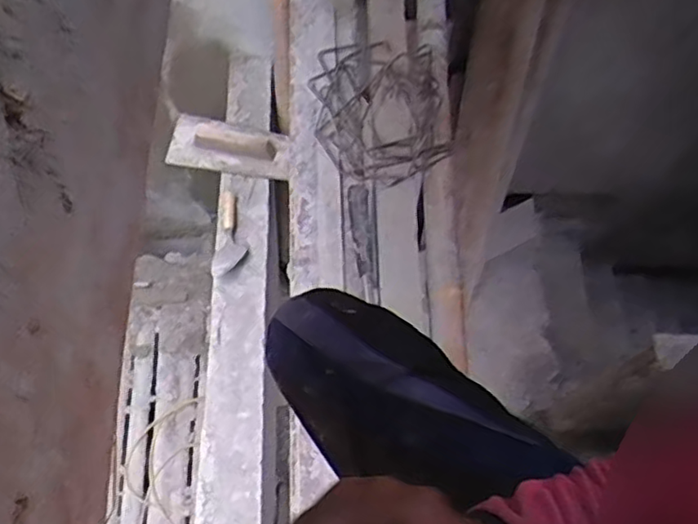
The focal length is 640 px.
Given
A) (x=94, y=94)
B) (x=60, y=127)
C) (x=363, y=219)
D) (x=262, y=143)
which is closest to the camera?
(x=60, y=127)

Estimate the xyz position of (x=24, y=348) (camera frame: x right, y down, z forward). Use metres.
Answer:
(-0.101, 0.027, 0.195)

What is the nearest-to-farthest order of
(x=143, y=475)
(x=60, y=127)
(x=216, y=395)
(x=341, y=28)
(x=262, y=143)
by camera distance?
(x=60, y=127) → (x=341, y=28) → (x=216, y=395) → (x=262, y=143) → (x=143, y=475)

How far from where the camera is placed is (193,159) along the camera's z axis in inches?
66.50

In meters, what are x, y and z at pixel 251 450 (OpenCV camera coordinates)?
(-0.220, 0.424, 1.413)

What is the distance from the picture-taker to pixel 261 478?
4.591 feet

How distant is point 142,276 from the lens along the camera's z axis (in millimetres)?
2342

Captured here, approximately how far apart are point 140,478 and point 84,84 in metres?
2.044

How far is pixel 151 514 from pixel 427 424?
1.756 metres

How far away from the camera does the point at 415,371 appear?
0.523m

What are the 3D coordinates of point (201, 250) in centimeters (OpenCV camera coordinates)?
(-57.0, -4.2, 245.6)

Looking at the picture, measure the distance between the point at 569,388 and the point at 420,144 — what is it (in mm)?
1543

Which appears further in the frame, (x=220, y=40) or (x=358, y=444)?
(x=220, y=40)

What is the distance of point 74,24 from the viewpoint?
0.238m

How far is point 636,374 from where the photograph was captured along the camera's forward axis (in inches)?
72.15

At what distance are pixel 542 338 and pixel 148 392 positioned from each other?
5.186 feet

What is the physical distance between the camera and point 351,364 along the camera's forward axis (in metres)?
0.525

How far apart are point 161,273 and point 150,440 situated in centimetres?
60.4

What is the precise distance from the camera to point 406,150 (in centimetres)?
113.8

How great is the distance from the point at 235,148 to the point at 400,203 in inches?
28.90

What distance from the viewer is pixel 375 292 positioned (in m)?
1.038

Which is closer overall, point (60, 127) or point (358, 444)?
point (60, 127)

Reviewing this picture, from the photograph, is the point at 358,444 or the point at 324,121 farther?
the point at 324,121
